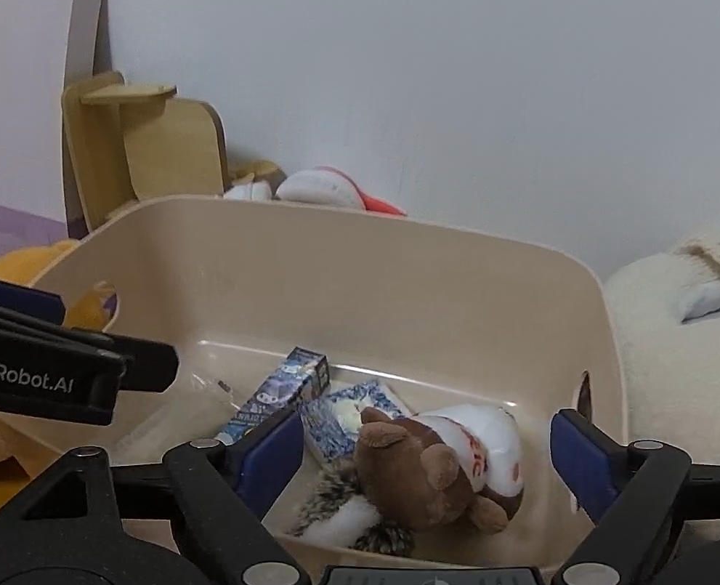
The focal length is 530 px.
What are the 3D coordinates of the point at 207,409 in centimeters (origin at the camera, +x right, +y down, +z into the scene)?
(-10.1, 7.6, 34.3)

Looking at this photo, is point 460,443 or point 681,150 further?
point 681,150

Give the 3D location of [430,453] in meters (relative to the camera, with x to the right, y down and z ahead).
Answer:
(0.026, 0.061, 0.202)

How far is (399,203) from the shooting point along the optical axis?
0.499 metres

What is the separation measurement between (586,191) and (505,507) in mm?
289

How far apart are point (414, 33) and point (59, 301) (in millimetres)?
336

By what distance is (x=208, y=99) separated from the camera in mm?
531

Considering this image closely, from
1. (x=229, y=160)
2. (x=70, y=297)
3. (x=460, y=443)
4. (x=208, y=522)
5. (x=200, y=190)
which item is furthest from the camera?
(x=229, y=160)

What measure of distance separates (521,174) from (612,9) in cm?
15.9

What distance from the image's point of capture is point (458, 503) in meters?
0.201

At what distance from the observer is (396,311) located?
1.134 feet

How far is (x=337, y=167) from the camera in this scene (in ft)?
1.672

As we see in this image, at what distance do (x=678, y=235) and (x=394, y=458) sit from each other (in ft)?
1.100

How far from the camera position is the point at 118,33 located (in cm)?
53.5

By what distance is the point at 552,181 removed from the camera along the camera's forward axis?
1.399 ft

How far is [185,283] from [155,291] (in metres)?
0.024

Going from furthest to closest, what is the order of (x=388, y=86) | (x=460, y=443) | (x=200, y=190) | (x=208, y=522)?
(x=200, y=190)
(x=388, y=86)
(x=460, y=443)
(x=208, y=522)

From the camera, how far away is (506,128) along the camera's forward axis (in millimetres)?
421

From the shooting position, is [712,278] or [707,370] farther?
[712,278]

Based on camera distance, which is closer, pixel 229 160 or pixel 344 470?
pixel 344 470

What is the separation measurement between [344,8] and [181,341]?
303mm

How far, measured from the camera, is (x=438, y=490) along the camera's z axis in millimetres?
197

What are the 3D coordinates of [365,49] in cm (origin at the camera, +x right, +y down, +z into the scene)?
(0.0, -20.8, 43.7)
